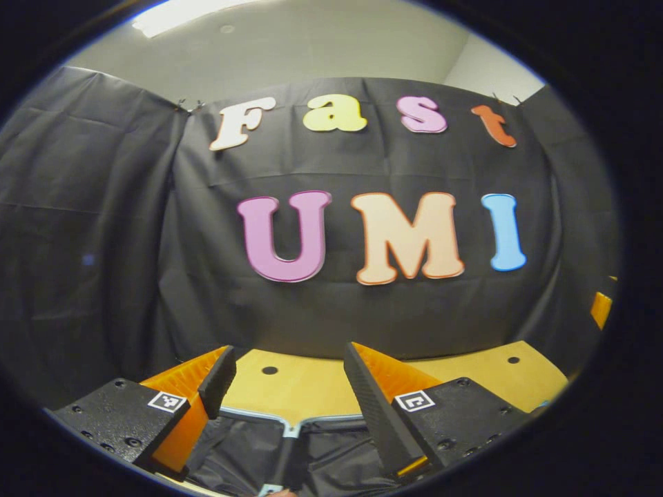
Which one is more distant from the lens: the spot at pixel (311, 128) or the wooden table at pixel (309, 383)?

the spot at pixel (311, 128)

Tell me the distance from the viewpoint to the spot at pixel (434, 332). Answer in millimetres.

621 mm

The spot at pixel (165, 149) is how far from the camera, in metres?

0.682 m

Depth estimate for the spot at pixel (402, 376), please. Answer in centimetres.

9.5 cm

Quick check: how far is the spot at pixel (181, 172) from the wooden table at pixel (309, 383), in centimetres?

101.0 cm

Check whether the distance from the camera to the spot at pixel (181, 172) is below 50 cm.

no

